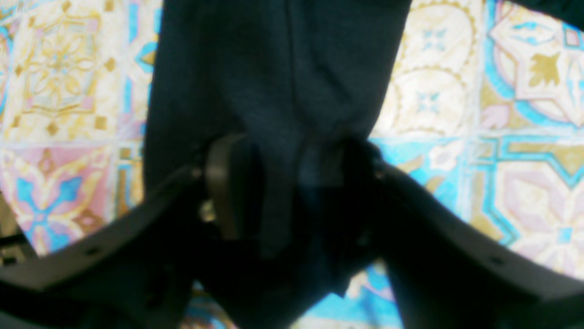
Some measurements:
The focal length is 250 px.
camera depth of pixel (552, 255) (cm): 10.1
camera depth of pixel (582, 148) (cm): 10.0
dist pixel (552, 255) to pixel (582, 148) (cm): 4.5
